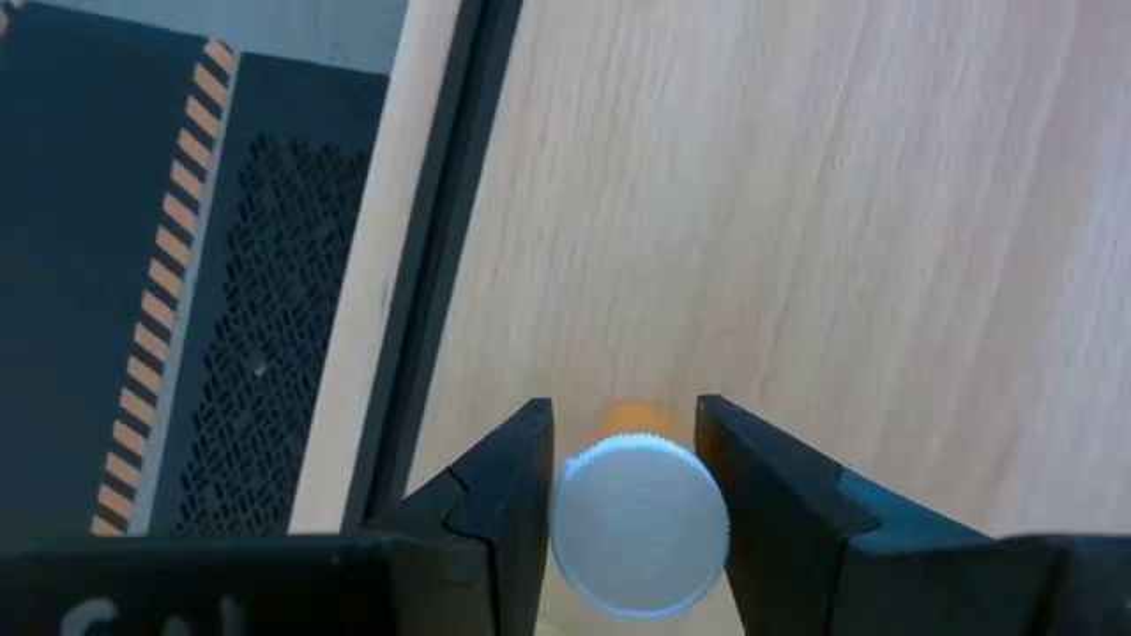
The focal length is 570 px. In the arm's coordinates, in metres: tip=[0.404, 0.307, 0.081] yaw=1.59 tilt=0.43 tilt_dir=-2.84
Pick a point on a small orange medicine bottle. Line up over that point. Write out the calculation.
Small orange medicine bottle: at (640, 523)
Going straight down, the gripper lands at: (624, 423)
Offset right in the picture ~ 0.004 m
Offset up in the picture ~ -0.010 m
Picture right, in the arm's axes = (cos(yaw), sin(yaw)) = (cos(1.59), sin(1.59)) = (-0.019, 1.000)
Picture up, in the arm's axes = (-sin(yaw), cos(yaw)) = (-1.000, -0.019)
Move = offset right * picture right + offset up * picture up = 0.004 * (-0.019, 1.000) + (-0.010) * (-1.000, -0.019) = (0.010, 0.004) m
Goal = tip + move = (0.404, 0.307) + (0.010, 0.004) = (0.414, 0.311) m
Length of the move = sqrt(0.010**2 + 0.004**2) = 0.011 m
Lined up to begin with (within 0.02 m)? 0.011 < 0.02, so yes
